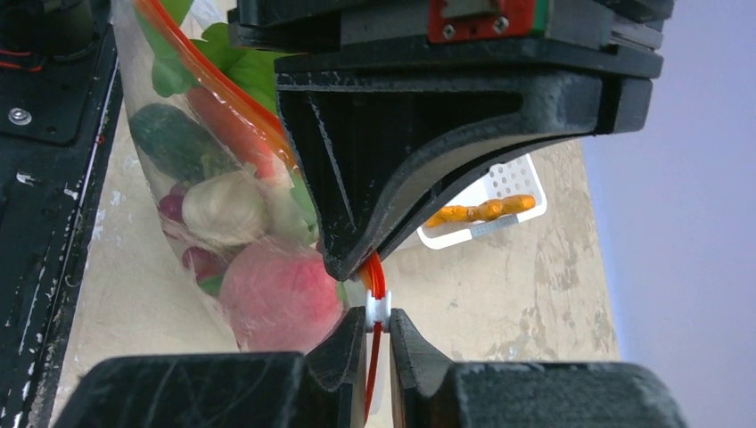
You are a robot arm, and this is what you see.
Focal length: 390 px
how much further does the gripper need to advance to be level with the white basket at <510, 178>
13.0 in
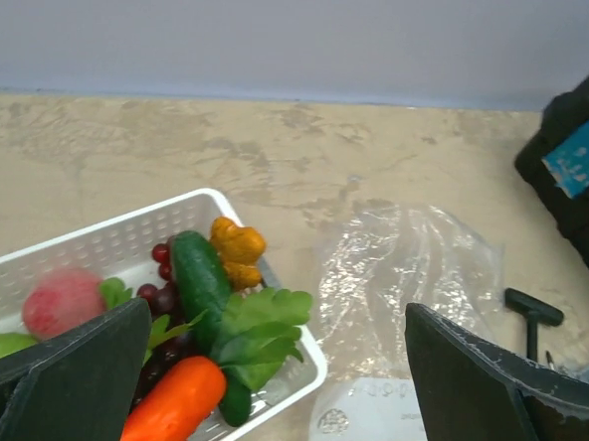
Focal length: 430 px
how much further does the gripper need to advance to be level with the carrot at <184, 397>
1.5 in
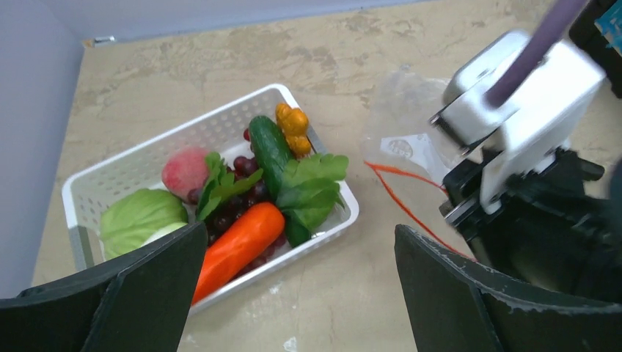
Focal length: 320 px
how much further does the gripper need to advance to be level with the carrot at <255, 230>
3.8 in
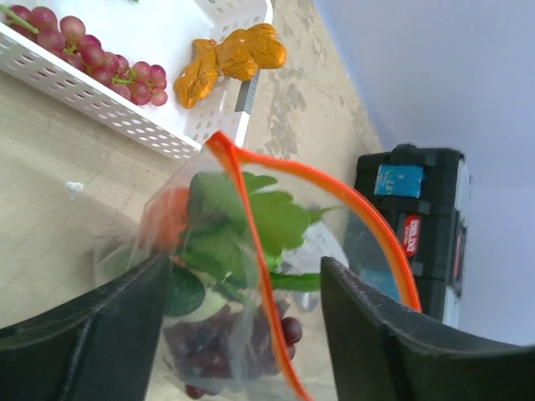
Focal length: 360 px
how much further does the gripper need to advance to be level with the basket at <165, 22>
12.9 in
